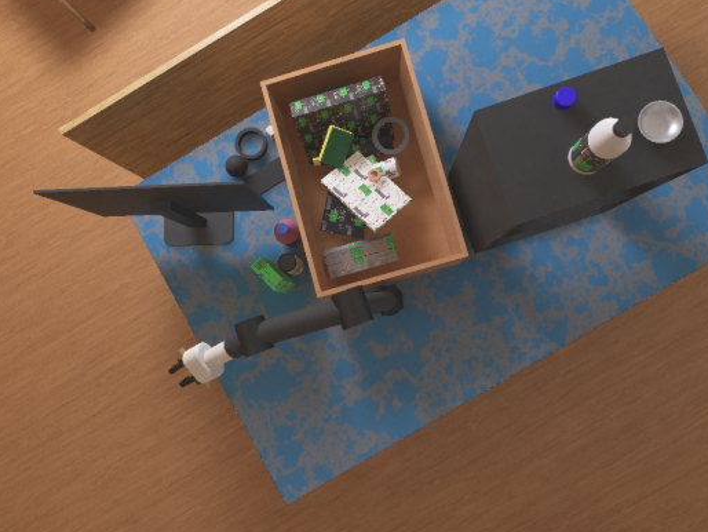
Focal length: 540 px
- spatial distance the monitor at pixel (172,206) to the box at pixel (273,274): 0.3 m
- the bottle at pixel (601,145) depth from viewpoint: 0.9 m
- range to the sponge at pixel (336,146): 1.5 m
